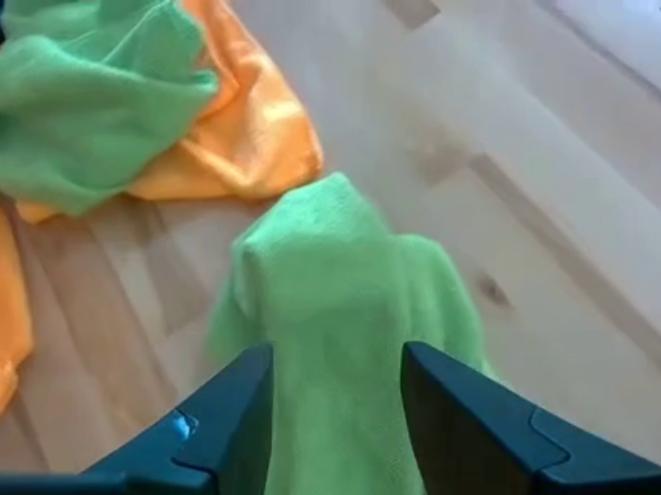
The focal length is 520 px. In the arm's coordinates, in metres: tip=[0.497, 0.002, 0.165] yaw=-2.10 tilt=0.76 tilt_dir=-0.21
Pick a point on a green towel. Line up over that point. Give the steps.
Green towel: pixel (334, 302)
Spot straight below the gripper: (413, 429)
Gap right in the picture ≈ -0.027 m
Gap up in the picture ≈ 0.052 m
Picture right, in the arm's axes = (cos(yaw), sin(yaw)) = (cos(-2.10), sin(-2.10)) = (-0.505, -0.863)
Picture up, in the arm's axes = (-sin(yaw), cos(yaw)) = (0.863, -0.505)
Move = gap right × picture right + gap up × picture up = -0.027 × (-0.505, -0.863) + 0.052 × (0.863, -0.505) = (0.059, -0.003) m
New position = tip + move = (0.497, 0.002) + (0.059, -0.003) = (0.556, -0.001) m
Length of the move = √(0.059² + (-0.003)²) = 0.059 m
Lined up already (within 0.02 m)? 0.059 ≥ 0.02, so no
